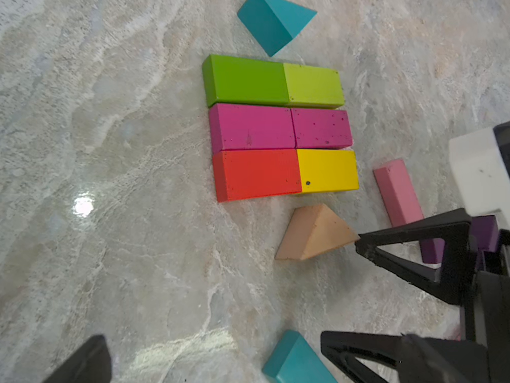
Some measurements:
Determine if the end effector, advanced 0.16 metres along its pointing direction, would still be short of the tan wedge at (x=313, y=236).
no

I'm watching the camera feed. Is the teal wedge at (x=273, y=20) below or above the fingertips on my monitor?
above

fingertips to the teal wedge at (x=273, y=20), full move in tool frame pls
1.3 centimetres right / 5.8 centimetres up / 19.6 centimetres forward

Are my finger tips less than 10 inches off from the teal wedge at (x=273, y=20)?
yes

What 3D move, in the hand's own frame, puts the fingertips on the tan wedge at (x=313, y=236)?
3.7 centimetres right / 5.4 centimetres down / 11.0 centimetres forward

